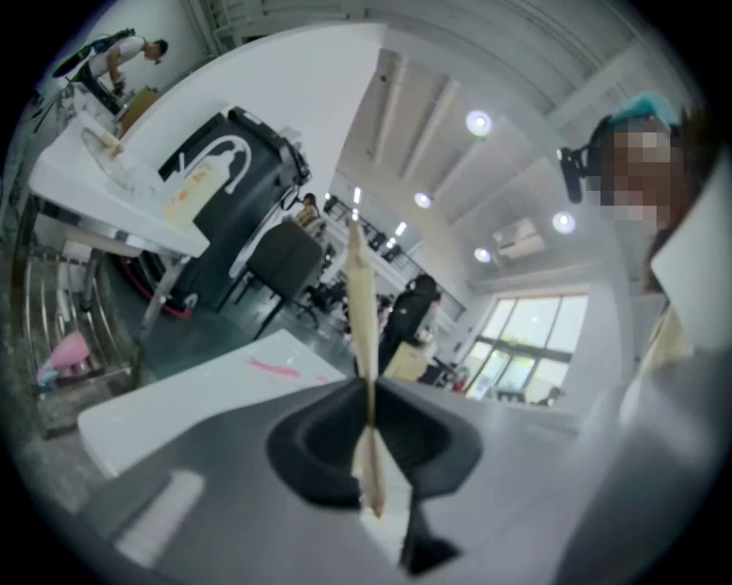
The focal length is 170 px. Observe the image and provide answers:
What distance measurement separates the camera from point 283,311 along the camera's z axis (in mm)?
2192

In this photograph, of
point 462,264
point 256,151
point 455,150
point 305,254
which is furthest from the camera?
point 462,264

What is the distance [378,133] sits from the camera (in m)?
4.508

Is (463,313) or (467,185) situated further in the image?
(463,313)

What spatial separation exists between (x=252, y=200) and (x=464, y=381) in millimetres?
5704

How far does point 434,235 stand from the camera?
232.24 inches

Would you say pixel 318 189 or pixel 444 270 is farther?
pixel 444 270

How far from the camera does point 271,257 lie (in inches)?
37.17

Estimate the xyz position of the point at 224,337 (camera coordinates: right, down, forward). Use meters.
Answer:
(-0.854, 0.269, 0.833)

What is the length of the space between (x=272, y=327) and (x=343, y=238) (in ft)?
16.022

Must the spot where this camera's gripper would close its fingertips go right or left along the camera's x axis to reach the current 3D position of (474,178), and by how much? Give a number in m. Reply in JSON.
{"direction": "right", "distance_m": 3.146}

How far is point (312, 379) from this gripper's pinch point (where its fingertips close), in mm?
241

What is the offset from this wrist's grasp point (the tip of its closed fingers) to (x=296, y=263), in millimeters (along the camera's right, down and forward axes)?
(-440, -231, 880)

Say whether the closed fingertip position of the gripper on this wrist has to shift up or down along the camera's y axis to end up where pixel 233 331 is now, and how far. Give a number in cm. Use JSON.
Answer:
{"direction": "down", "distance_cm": 20.7}

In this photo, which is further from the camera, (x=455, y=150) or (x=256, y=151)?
(x=455, y=150)

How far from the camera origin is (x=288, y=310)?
2.426 metres

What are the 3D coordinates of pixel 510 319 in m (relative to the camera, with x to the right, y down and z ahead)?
(4.438, 0.836, 4.426)

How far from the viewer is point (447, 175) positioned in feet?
14.793

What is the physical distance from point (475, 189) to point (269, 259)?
5942 mm

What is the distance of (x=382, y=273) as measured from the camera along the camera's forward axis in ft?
18.922

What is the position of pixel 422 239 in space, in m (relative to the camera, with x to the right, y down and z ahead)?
(1.977, -1.939, 5.931)

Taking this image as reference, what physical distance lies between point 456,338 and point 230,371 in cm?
643.6

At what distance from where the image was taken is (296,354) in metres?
0.332

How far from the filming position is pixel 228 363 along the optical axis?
0.560 ft

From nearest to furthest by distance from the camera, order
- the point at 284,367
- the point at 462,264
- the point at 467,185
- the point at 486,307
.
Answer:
the point at 284,367 → the point at 467,185 → the point at 486,307 → the point at 462,264

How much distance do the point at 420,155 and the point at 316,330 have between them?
604.9 cm

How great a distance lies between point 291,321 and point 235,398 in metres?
2.140
